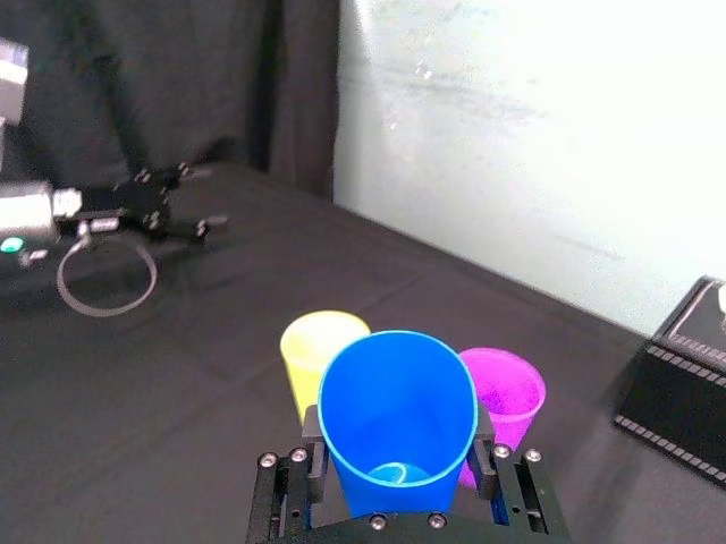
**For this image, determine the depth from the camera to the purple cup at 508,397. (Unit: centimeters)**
32.4 centimeters.

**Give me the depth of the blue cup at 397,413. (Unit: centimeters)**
19.5 centimeters.

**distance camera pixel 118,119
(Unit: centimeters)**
79.8 centimeters.

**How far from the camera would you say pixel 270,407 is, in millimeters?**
375 millimeters.

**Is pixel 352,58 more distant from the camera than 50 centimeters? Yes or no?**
Yes.

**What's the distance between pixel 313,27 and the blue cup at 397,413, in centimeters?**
85.6 centimeters.

